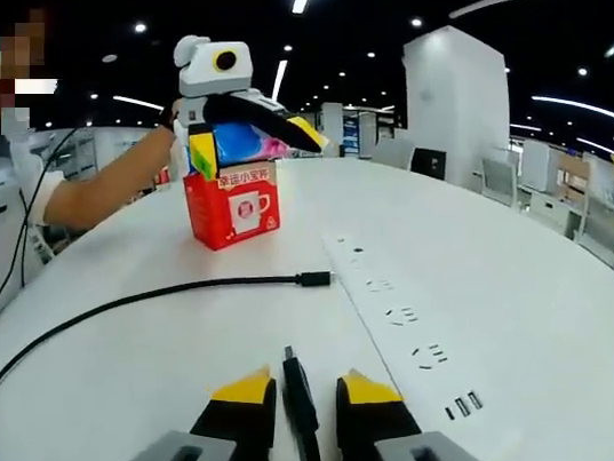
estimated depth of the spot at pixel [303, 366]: 12.9 centimeters
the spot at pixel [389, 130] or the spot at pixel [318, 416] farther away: the spot at pixel [389, 130]
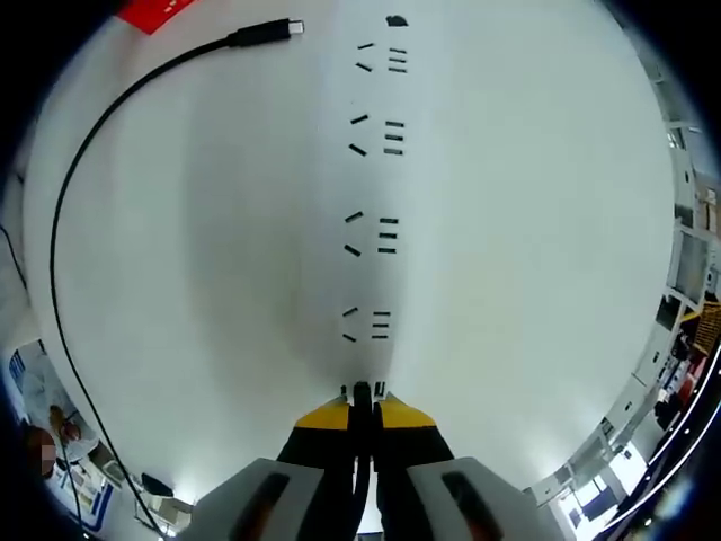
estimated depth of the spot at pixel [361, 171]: 8.9 centimeters
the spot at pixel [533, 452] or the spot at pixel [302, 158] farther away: the spot at pixel [533, 452]
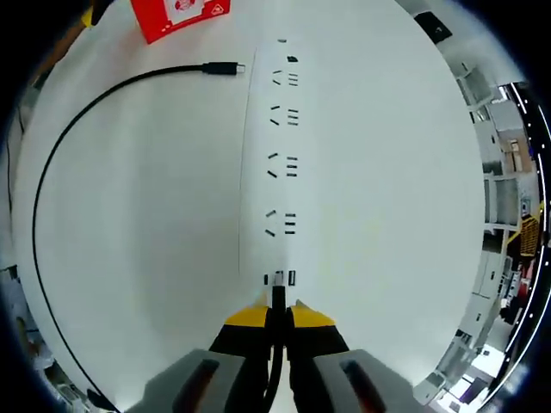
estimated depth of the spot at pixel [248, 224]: 12.8 centimeters
